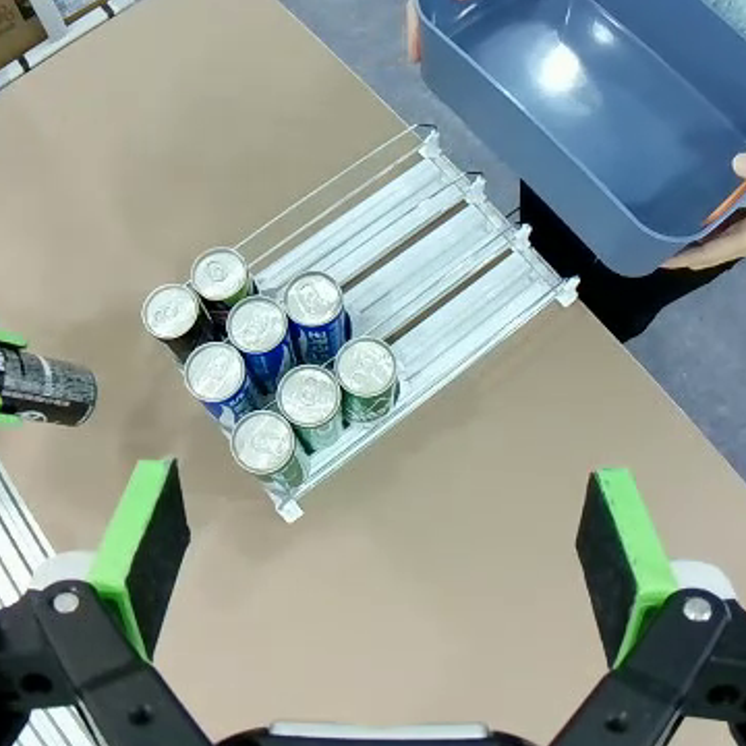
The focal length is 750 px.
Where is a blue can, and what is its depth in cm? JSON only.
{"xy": [313, 299], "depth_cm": 63.1}
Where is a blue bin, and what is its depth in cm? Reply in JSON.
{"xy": [589, 69], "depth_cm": 62.9}
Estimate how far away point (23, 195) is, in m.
0.84
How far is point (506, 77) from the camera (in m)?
0.63
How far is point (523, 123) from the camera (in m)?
0.53
